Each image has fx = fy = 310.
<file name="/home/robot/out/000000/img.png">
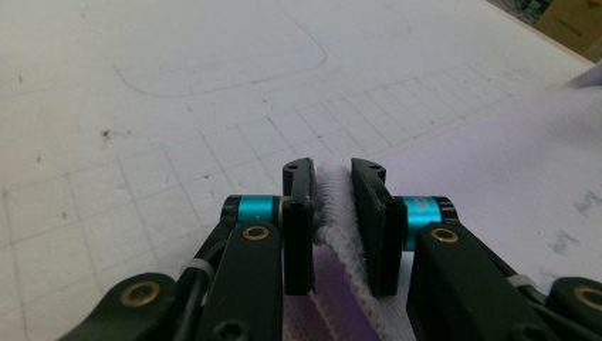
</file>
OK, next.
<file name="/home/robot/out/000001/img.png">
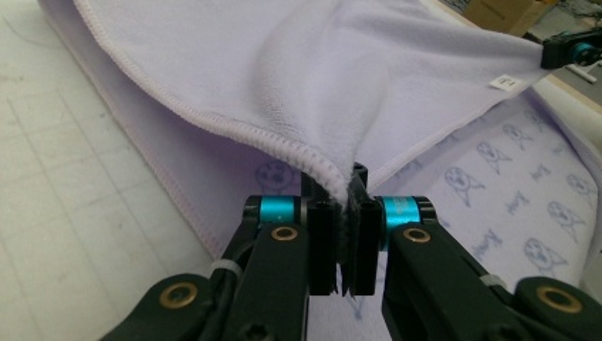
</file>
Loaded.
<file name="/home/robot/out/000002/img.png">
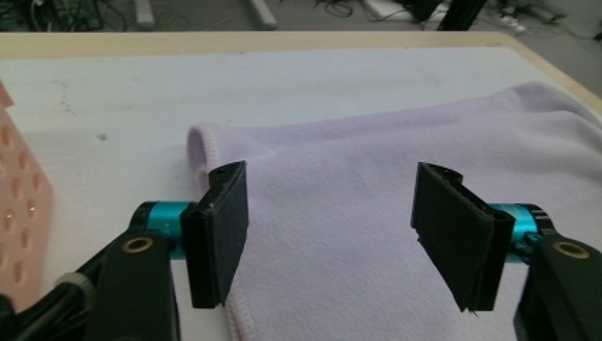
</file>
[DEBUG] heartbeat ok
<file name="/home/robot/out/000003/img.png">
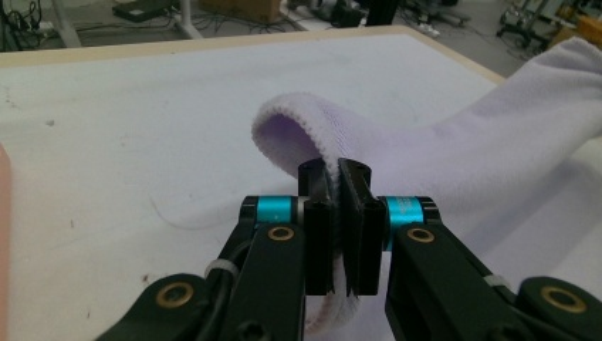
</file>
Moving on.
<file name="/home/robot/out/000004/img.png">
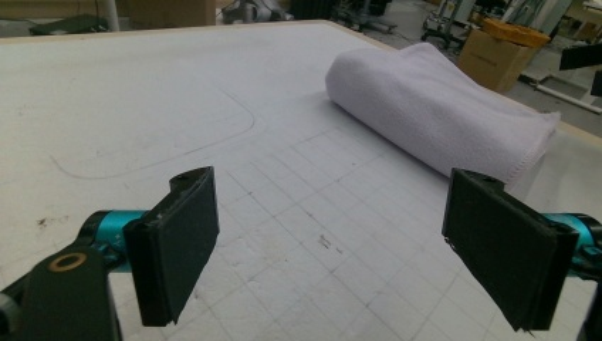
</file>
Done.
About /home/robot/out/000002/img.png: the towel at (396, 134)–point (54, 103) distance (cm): 25.8
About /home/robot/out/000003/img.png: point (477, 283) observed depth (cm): 5.6
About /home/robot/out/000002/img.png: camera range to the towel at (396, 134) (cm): 26.4
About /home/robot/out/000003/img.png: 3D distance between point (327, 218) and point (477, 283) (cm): 3.6
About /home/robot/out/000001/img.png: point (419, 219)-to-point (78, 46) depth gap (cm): 10.0
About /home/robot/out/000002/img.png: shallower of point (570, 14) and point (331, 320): point (331, 320)
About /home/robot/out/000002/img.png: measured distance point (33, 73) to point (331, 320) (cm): 26.7
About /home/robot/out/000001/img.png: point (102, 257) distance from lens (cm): 11.6
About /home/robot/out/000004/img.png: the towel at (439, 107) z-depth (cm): 24.1
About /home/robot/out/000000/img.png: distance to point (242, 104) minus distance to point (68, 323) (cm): 8.3
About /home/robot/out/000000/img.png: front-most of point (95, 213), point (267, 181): point (95, 213)
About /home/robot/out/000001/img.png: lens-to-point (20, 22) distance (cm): 17.9
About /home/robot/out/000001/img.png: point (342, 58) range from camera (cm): 23.5
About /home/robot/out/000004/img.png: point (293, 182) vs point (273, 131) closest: point (293, 182)
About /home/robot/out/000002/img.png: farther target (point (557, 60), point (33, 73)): point (557, 60)
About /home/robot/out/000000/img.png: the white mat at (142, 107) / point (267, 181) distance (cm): 7.8
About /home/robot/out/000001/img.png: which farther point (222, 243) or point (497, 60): point (497, 60)
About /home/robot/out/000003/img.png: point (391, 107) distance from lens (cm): 33.6
